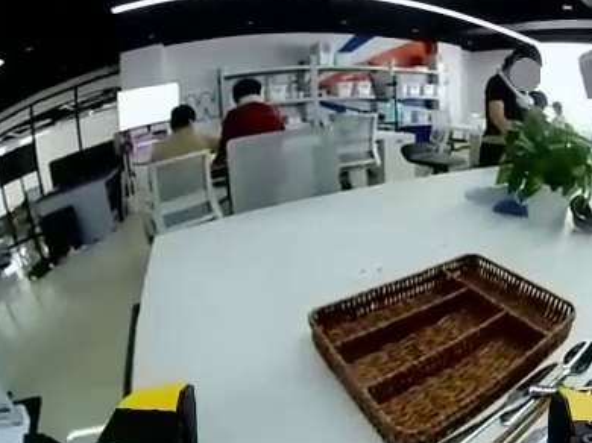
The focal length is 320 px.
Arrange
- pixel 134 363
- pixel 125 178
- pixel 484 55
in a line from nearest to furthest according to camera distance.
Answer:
1. pixel 134 363
2. pixel 125 178
3. pixel 484 55

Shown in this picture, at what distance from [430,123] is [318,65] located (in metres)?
2.276

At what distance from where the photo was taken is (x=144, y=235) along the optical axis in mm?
3588

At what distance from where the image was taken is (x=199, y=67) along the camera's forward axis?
16.775ft

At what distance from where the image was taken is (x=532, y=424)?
235 mm

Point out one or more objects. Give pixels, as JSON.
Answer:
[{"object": "basket", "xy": [440, 343]}]

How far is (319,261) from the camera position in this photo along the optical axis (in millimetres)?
713

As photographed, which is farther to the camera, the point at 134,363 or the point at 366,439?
the point at 134,363

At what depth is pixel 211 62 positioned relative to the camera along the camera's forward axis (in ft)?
16.797

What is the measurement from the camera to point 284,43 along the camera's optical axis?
5.149 meters

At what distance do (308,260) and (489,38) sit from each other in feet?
22.015

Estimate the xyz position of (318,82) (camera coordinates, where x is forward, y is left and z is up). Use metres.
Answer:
(5.262, -0.285, 2.433)

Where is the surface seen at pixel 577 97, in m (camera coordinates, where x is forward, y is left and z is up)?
(3.407, -4.389, 2.180)

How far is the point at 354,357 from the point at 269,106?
7.253 ft

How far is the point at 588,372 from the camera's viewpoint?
0.262 metres

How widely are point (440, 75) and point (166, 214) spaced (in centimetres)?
566.4

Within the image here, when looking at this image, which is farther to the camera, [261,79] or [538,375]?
[261,79]

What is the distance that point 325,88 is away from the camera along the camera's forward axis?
211.00 inches
